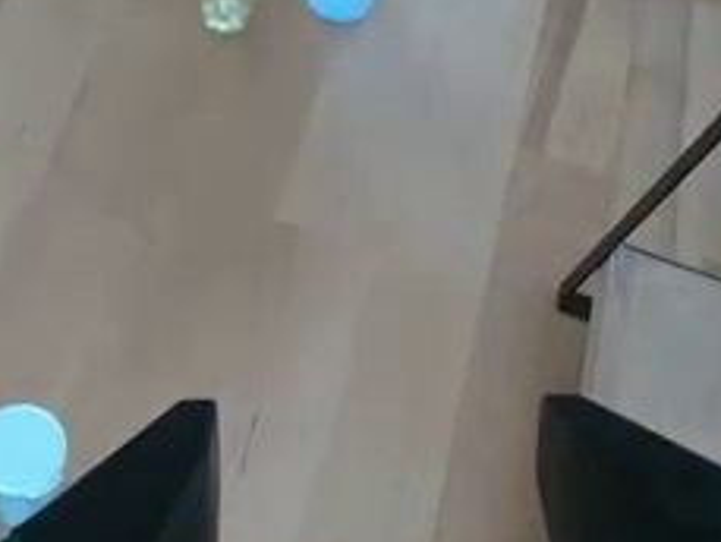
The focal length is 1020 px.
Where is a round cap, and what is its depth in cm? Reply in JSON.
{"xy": [23, 439], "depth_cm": 29.8}
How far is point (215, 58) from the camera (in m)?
0.455
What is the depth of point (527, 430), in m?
0.400
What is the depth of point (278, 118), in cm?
44.7
